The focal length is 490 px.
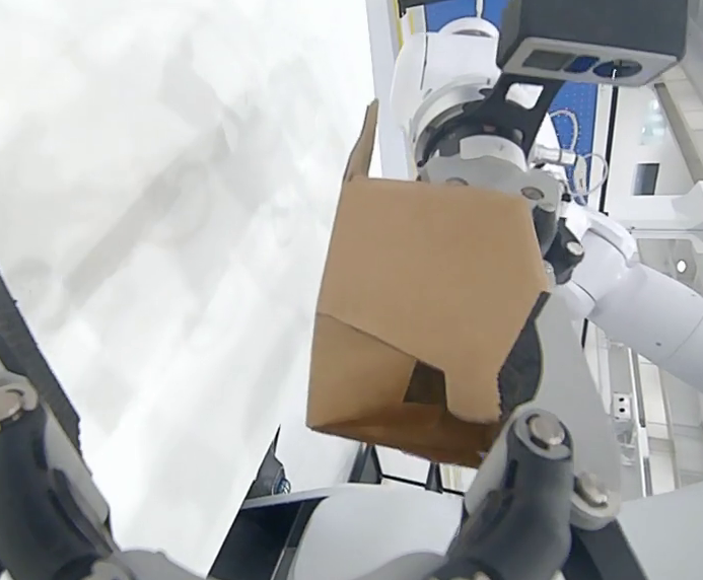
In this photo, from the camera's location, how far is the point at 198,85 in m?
0.315

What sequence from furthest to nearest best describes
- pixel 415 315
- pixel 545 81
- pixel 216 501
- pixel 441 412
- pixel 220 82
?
pixel 216 501
pixel 220 82
pixel 545 81
pixel 441 412
pixel 415 315

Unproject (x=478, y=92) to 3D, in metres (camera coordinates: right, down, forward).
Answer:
(0.077, -0.120, 0.302)

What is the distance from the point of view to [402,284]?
7.00 inches

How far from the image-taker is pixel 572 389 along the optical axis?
0.336ft

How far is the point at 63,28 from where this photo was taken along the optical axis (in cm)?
21.1

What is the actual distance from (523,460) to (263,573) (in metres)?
0.728

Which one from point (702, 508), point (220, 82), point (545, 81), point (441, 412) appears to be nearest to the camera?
point (441, 412)

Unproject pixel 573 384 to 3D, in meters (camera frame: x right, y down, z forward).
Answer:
(0.045, 0.019, 0.104)

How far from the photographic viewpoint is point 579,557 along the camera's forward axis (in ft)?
0.265

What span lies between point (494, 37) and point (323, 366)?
0.987 feet

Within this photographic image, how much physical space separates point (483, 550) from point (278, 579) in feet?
2.208

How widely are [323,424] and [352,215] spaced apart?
0.297ft

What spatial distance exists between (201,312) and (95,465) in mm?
125

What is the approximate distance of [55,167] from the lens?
8.47 inches

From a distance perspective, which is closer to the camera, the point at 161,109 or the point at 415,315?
the point at 415,315

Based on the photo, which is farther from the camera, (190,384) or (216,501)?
(216,501)

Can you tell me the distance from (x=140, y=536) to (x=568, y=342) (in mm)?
298

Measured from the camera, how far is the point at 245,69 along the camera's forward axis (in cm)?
37.1

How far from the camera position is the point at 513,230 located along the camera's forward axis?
200mm

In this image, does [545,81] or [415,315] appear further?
[545,81]

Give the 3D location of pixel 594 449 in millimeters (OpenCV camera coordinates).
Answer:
(42, 28, 91)

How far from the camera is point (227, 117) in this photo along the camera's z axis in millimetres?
353
